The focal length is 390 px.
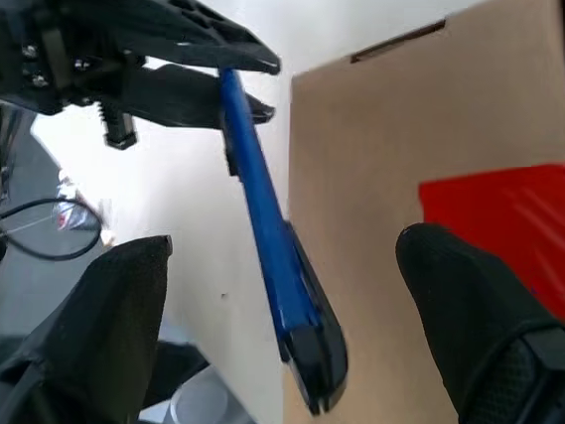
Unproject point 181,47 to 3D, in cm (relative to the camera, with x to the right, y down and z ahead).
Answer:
(-3.1, -5.1, 11.7)

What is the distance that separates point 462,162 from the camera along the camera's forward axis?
11.9 centimetres

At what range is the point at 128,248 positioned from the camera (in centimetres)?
8.2

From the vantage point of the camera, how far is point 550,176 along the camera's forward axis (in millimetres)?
104

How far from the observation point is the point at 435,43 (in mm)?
130

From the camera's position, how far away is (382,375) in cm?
12.3

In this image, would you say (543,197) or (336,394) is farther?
(543,197)

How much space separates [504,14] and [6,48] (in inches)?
6.10

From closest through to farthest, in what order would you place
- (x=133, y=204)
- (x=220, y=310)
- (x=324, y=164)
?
1. (x=324, y=164)
2. (x=220, y=310)
3. (x=133, y=204)

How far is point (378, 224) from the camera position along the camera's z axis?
13.4 cm

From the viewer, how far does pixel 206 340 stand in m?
0.261

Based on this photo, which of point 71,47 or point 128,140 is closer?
point 71,47

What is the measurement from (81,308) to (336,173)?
0.106m

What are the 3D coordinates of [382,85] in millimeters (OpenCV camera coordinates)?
(36, -46, 141)

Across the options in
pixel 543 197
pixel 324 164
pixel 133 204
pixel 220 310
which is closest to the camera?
pixel 543 197

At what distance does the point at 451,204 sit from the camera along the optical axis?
11.9 centimetres

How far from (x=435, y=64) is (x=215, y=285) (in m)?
0.192

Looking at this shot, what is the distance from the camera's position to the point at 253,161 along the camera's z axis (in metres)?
0.106

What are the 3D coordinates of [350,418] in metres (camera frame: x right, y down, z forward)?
(0.022, 0.069, 0.129)

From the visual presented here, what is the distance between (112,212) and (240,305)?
19.5cm

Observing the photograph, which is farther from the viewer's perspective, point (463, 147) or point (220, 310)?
point (220, 310)

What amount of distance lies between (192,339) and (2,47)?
20.9 centimetres

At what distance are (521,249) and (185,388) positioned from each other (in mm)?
379
